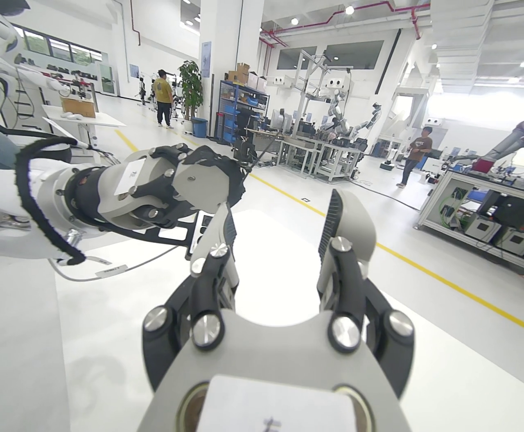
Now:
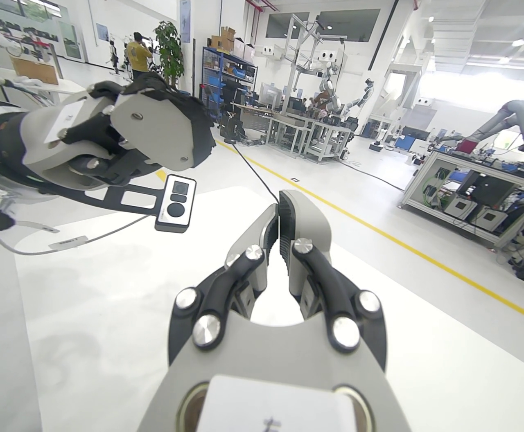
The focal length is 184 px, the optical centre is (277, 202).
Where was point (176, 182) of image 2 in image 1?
[205, 216]
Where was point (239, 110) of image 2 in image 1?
[252, 134]
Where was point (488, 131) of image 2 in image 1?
[504, 151]
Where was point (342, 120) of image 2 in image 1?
[351, 141]
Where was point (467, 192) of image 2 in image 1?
[489, 212]
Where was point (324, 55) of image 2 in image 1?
[331, 82]
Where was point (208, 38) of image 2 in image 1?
[226, 73]
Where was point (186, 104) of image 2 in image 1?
[226, 165]
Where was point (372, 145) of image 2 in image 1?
[383, 164]
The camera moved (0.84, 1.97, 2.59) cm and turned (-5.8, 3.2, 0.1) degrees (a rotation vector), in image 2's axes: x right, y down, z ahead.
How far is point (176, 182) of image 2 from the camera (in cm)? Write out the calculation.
In image 1: (205, 216)
Lens distortion: small
Without the rotation = (205, 216) rotated by (5.8, -3.2, -0.1) degrees = (193, 198)
Disparity in x = 193 - 176 = 17 px
Pixels from centre = 193 - 277 = -84 px
Depth = (focal length · move right - pixels from centre · move ahead) / disparity = (184 · 0.84 - (-84) · 2.59) / 17 = (154.56 - (-217.56)) / 17 = 372.12 / 17 = 21.9 cm
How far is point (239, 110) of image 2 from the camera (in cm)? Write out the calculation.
In image 1: (252, 134)
Lens distortion: small
Without the rotation = (252, 134) rotated by (5.8, -3.2, -0.1) degrees = (240, 111)
Disparity in x = 240 - 239 = 1 px, too small to triangulate
Depth by eye ≈ 393.6 cm
